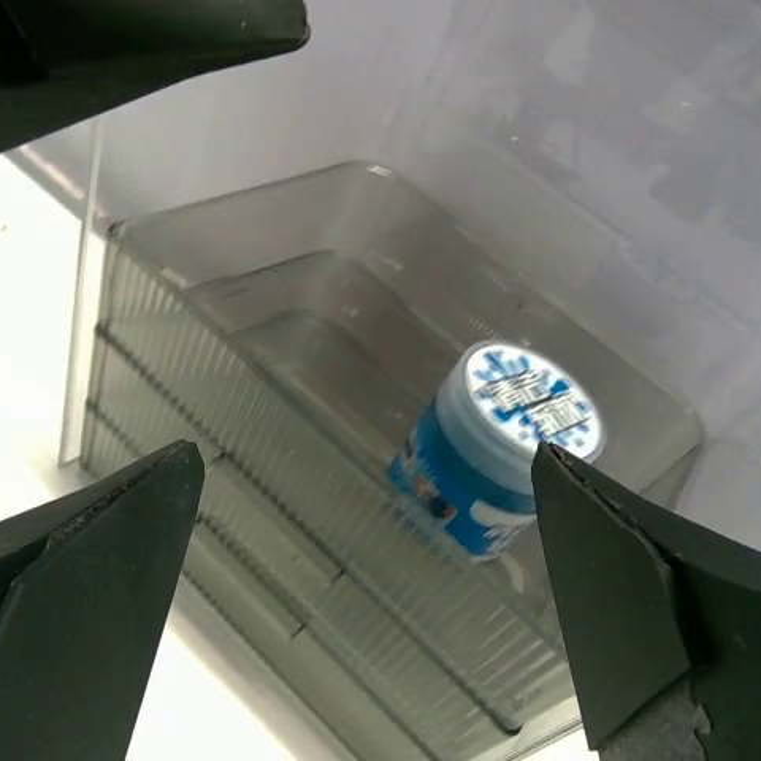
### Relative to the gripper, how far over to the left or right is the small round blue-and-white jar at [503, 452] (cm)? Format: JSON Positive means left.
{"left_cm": -4.6}

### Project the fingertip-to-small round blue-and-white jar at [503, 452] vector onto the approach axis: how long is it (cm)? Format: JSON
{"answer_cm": 4.2}

